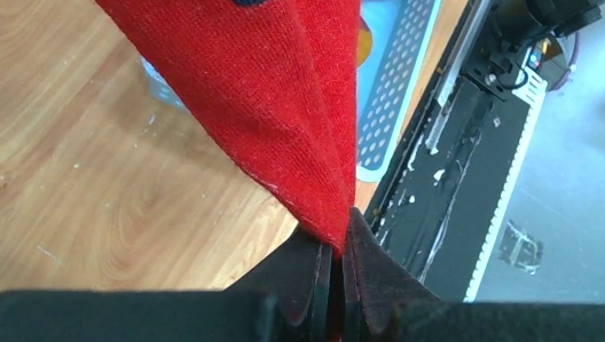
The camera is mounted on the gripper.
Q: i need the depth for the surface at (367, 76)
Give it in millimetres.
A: 511 mm.
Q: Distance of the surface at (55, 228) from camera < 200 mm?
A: No.
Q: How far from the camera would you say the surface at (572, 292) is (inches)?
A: 21.6 in.
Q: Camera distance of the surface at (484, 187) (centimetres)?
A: 53.7 cm.
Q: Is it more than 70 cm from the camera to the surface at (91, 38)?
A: No.
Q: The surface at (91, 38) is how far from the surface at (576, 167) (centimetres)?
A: 55.9 cm.
